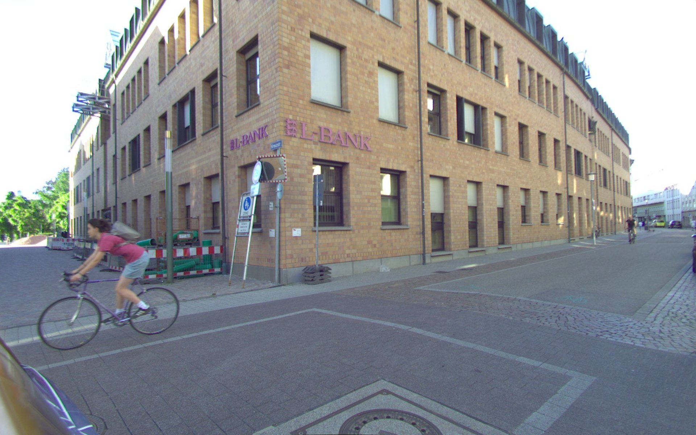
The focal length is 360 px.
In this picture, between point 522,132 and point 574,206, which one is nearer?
point 522,132

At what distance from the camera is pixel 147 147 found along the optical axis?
830 inches

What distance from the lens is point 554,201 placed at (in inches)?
963

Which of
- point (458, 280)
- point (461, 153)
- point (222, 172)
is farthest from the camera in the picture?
point (461, 153)

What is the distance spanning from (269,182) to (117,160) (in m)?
21.7

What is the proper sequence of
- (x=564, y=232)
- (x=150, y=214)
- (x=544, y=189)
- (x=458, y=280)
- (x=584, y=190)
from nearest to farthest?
(x=458, y=280), (x=150, y=214), (x=544, y=189), (x=564, y=232), (x=584, y=190)

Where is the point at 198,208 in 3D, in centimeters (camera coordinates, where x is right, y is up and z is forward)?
(-576, 31, 1446)

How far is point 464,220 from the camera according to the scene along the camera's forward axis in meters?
16.4

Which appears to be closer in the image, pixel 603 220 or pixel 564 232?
pixel 564 232

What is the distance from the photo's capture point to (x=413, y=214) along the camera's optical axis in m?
13.9

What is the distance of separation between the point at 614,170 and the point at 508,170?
35.1m

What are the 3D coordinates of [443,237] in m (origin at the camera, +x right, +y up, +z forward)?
(4.45, -0.91, 15.91)

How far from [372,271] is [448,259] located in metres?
4.72

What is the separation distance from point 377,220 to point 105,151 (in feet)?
93.1

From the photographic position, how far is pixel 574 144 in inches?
1131

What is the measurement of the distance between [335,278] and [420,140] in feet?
21.8

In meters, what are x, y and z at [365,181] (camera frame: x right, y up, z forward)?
(0.77, 1.15, 12.19)

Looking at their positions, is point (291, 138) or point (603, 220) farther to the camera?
point (603, 220)

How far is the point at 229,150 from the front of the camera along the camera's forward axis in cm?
1231

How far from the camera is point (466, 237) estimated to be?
16496 millimetres

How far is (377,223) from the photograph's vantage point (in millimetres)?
12513

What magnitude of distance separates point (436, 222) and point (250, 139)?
28.2 ft

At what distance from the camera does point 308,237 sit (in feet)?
34.5
